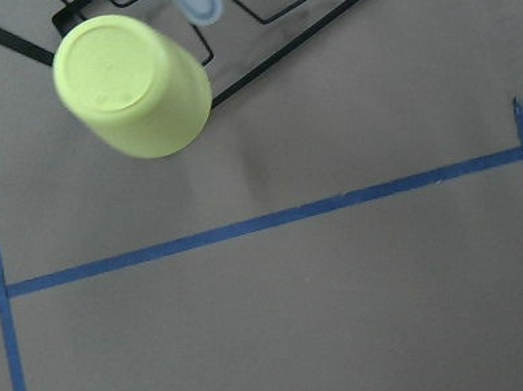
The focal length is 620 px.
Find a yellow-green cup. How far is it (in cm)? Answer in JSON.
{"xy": [132, 85], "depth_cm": 30.1}
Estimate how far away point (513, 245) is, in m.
0.420
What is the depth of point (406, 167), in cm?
43.6
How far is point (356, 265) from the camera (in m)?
0.431
